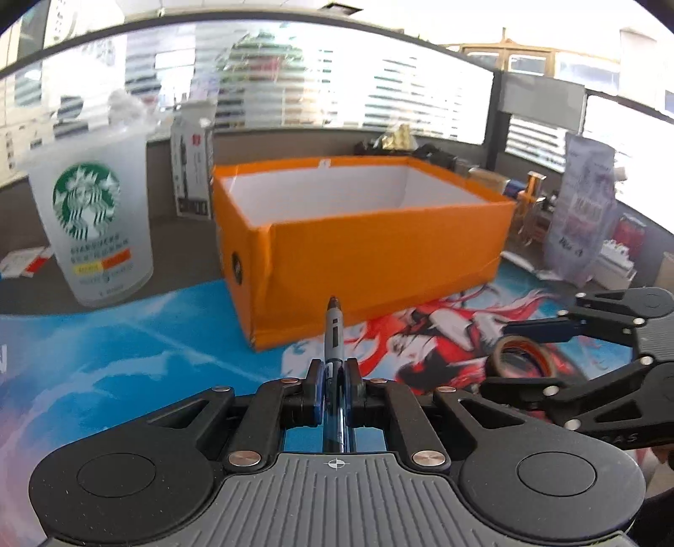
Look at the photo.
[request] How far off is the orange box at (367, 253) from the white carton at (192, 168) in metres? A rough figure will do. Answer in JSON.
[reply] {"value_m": 0.34}
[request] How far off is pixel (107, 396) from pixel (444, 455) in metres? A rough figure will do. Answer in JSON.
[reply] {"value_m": 0.23}
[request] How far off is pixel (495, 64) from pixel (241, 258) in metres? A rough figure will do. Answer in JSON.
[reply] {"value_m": 4.98}
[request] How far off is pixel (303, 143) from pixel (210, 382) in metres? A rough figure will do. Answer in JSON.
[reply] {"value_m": 0.45}
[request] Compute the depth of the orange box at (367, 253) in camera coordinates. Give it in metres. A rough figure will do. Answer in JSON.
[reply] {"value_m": 0.23}
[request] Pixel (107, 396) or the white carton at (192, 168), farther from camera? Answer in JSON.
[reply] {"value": "white carton at (192, 168)"}
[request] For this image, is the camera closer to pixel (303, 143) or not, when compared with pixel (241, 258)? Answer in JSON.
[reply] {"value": false}
